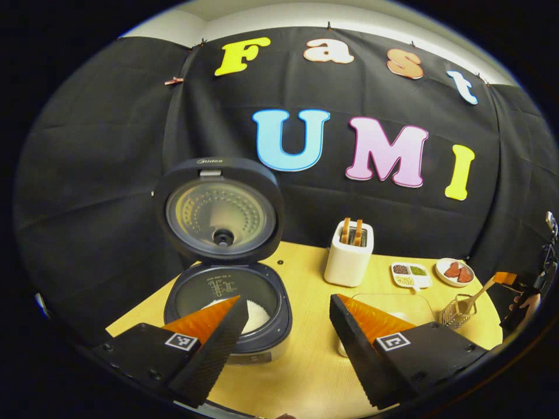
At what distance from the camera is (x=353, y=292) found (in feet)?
1.629

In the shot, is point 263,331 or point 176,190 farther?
point 176,190

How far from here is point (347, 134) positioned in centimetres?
67.5

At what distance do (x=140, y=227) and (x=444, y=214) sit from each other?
1.479 meters

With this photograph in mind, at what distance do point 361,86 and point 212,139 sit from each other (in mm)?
744

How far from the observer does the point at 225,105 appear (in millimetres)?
758

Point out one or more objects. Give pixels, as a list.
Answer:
- pale wooden table [313, 373]

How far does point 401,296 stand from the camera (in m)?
0.436

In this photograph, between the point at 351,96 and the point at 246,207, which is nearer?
the point at 246,207

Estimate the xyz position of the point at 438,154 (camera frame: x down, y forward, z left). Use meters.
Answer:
(-0.280, 0.550, -0.686)

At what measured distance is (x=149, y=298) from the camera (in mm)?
403

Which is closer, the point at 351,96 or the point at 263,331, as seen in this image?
the point at 263,331

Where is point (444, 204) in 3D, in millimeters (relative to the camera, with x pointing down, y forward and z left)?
(-31, 603, -756)

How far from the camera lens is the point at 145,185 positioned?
75.7 centimetres

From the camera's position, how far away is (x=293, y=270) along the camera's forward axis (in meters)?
0.627

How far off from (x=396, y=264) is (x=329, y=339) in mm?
449

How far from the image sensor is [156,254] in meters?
0.832

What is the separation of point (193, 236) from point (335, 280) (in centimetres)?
43.8
